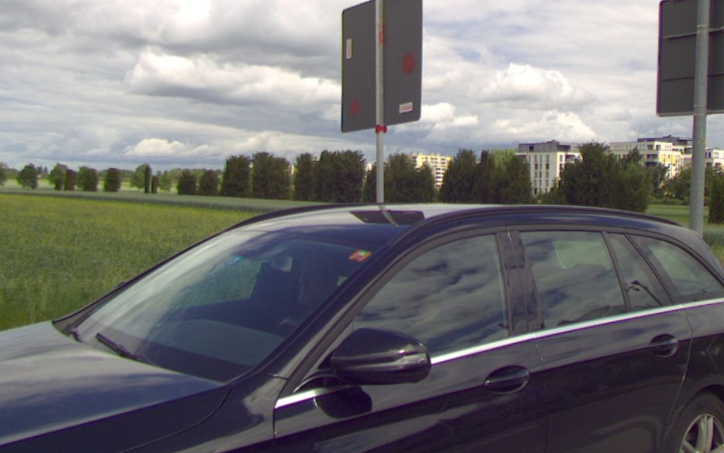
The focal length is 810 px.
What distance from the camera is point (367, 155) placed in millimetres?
78380

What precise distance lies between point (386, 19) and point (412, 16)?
10.7 inches

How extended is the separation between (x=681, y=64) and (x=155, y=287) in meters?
9.54

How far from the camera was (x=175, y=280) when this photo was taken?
3532mm

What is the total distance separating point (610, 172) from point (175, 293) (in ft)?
176

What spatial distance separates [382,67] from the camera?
6162 mm

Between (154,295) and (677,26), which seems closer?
(154,295)

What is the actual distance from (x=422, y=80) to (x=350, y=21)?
1036 millimetres

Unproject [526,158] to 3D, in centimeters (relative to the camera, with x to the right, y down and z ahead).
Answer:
(1274, -501, 6157)

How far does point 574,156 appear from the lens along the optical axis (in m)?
55.8

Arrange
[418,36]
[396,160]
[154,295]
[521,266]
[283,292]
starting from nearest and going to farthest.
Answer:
[521,266] < [154,295] < [283,292] < [418,36] < [396,160]

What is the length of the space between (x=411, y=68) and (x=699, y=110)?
6.12 m

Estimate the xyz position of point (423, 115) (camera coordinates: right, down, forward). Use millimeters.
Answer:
(453, -782, 5874)

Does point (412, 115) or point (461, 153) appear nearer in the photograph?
point (412, 115)

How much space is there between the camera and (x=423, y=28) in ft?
19.4

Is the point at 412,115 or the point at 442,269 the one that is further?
the point at 412,115

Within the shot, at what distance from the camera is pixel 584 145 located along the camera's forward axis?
56.0 metres

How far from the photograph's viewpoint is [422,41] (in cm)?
591

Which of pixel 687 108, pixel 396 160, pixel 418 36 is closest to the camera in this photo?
pixel 418 36

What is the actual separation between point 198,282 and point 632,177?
53.0 metres

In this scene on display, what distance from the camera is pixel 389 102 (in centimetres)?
622

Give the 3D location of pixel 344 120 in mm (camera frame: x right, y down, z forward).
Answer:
(-141, -846, 6668)

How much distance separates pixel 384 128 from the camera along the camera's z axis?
621 centimetres
